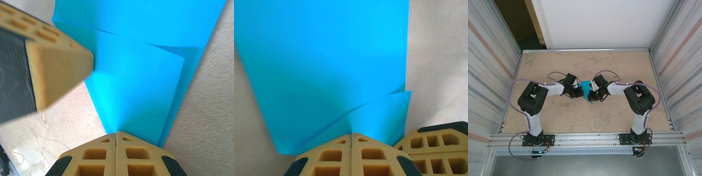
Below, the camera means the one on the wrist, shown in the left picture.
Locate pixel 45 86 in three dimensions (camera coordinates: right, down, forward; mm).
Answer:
(-32, -1, 66)

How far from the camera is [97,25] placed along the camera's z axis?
3.34 inches

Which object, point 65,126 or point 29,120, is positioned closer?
point 65,126

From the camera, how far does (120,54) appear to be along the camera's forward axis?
7.9 centimetres

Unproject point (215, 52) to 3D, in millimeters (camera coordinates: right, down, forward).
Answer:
(38, -13, 55)

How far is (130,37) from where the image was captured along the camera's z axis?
0.074m

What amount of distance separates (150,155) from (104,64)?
0.178 ft

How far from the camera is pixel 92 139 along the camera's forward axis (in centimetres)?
11.3

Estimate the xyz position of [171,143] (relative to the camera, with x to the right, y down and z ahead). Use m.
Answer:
(0.029, 0.029, 0.073)

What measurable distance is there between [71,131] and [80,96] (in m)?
0.040

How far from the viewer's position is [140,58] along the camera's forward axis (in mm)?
72

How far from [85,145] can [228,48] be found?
0.075m

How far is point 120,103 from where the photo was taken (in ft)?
0.282

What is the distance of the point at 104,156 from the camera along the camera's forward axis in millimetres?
73

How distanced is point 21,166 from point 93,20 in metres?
0.286

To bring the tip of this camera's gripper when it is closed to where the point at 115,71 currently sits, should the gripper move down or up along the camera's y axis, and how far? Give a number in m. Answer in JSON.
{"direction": "up", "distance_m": 0.043}

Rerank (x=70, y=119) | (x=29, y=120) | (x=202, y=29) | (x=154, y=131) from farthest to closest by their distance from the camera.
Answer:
(x=29, y=120), (x=70, y=119), (x=154, y=131), (x=202, y=29)

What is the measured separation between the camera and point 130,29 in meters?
0.073

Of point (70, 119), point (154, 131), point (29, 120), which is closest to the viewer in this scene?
point (154, 131)

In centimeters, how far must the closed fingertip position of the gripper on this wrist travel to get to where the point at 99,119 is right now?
1.9

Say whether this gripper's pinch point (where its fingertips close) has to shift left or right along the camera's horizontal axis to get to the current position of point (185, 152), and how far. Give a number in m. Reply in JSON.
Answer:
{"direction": "right", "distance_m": 0.033}

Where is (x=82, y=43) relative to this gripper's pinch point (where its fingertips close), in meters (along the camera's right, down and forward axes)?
(-0.023, -0.062, 0.001)

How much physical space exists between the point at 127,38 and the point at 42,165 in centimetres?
20.0

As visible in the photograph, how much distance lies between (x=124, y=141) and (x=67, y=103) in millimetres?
67

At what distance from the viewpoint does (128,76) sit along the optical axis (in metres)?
0.079

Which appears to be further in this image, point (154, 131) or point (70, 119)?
point (70, 119)
